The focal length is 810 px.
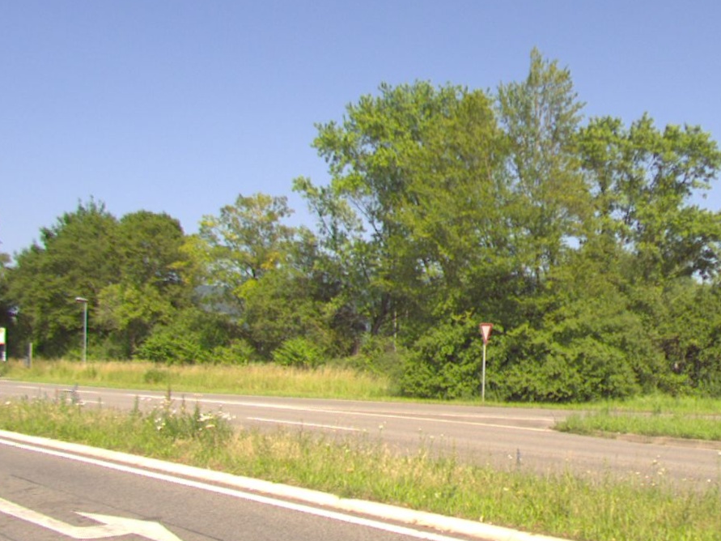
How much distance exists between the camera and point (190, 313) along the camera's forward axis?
66.3 m

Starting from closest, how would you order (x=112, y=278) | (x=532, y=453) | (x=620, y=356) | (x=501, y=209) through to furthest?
(x=532, y=453) → (x=620, y=356) → (x=501, y=209) → (x=112, y=278)

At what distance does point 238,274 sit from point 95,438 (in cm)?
4979

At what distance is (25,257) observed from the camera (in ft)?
276

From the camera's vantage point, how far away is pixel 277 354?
179 feet

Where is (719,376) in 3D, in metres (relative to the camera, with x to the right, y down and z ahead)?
(15.93, 4.55, 33.68)

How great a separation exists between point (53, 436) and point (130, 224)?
221 ft

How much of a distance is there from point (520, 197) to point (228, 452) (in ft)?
75.0

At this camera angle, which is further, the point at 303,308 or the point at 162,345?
the point at 162,345

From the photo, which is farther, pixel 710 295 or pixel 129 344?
pixel 129 344

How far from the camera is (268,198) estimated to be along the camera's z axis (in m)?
60.8

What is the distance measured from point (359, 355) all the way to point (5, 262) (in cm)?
4432

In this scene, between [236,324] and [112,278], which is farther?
[112,278]

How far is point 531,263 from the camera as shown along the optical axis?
2657 centimetres

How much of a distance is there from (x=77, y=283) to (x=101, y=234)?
21.6 ft

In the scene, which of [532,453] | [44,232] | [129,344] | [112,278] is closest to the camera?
[532,453]

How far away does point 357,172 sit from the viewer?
48.4 m

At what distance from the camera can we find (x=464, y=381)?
94.4 ft

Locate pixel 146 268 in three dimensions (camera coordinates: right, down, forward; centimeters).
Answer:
(-1729, -4, 7113)

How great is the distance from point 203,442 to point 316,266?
42.6 m

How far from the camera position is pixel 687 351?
111 feet

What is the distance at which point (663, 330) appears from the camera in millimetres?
35494

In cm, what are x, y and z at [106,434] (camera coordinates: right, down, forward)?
(-374, 241, 1280)
